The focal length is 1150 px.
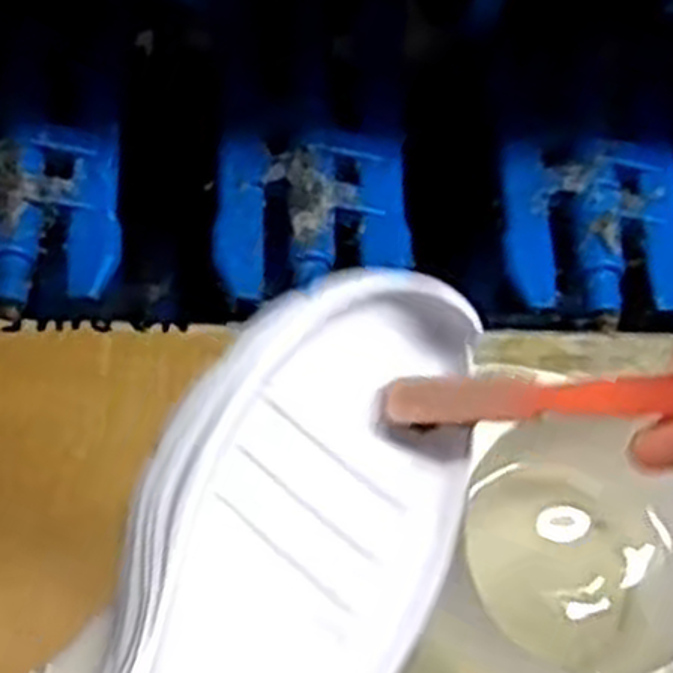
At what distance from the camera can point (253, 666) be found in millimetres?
301

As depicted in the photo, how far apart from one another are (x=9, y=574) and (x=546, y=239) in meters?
0.305

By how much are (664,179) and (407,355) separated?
1.052ft

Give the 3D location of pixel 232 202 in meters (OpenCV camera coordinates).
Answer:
(-0.051, -0.064, 0.571)

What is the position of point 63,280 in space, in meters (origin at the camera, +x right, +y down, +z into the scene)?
(-0.127, -0.026, 0.540)

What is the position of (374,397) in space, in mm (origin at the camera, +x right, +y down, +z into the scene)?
(11, 17, 327)

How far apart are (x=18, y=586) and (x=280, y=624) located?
0.566 feet

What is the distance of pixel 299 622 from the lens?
1.020 ft

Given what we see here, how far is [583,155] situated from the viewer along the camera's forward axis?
1.966 feet

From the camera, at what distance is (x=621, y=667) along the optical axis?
434 mm

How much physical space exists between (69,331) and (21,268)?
0.236 feet

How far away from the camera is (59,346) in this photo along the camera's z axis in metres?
0.484

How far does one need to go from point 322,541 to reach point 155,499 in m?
0.056

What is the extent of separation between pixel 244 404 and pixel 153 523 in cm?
3.8

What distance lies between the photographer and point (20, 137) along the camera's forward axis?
56.3 centimetres

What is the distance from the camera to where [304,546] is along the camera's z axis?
31.6 cm

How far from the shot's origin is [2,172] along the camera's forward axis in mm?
553

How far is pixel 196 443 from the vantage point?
28.8cm
